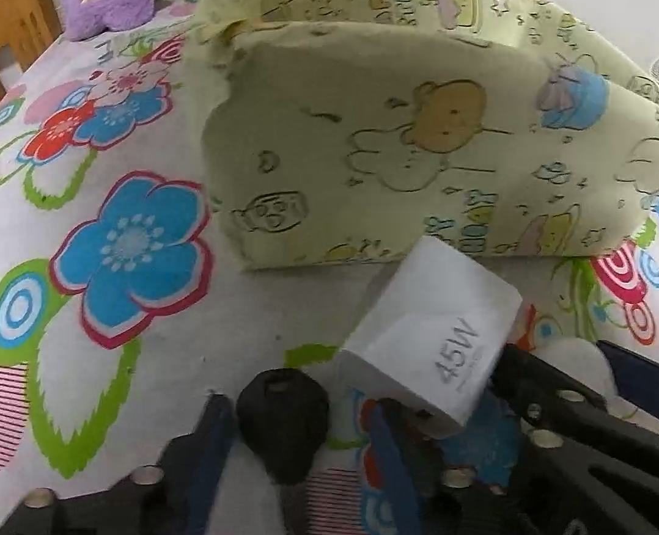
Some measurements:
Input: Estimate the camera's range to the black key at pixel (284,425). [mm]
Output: 111
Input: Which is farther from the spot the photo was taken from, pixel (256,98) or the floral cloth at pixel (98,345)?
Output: floral cloth at pixel (98,345)
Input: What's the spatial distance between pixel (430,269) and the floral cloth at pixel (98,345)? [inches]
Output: 5.1
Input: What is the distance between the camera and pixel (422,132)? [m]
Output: 0.091
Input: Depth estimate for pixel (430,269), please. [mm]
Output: 127
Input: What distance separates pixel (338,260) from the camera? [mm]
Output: 144
